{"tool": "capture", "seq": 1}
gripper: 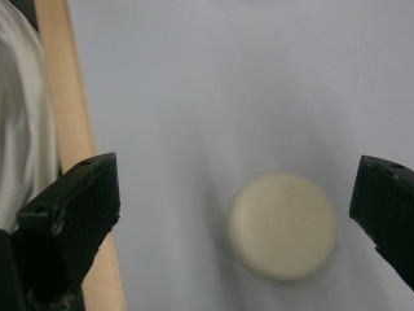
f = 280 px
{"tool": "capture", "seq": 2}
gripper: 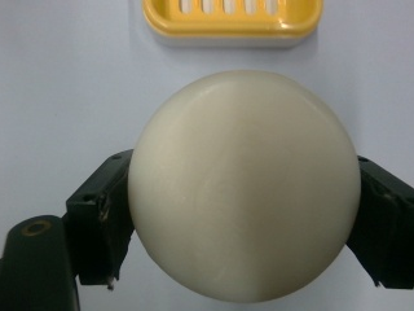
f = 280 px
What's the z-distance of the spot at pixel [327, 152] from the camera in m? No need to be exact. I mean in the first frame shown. I'd estimate 0.21m.
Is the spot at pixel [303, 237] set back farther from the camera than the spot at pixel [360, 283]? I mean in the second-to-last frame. no
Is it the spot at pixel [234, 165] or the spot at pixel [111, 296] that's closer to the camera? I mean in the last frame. That's the spot at pixel [234, 165].
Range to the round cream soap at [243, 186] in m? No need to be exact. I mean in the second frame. Around 0.06m.
